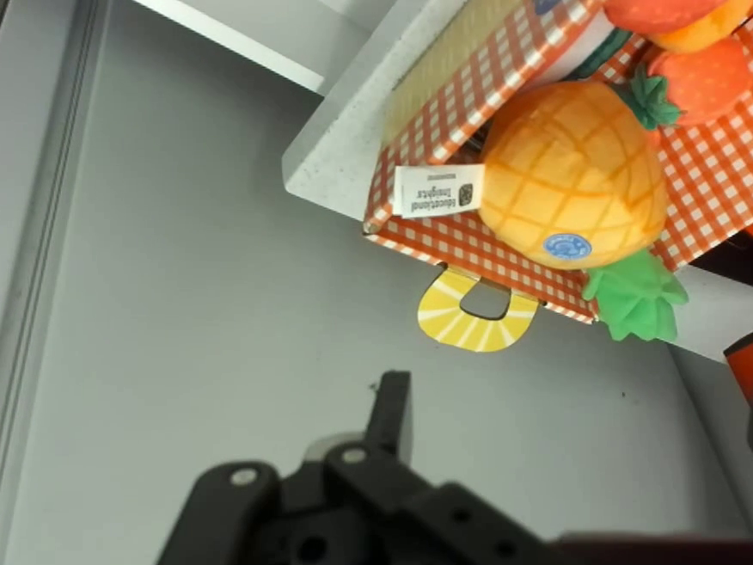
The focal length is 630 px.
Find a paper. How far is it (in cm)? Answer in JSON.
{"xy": [437, 190], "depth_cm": 26.4}
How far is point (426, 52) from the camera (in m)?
0.326
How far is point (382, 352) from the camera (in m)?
0.479
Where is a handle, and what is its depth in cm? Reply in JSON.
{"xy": [456, 328], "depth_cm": 34.5}
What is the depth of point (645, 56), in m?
0.329
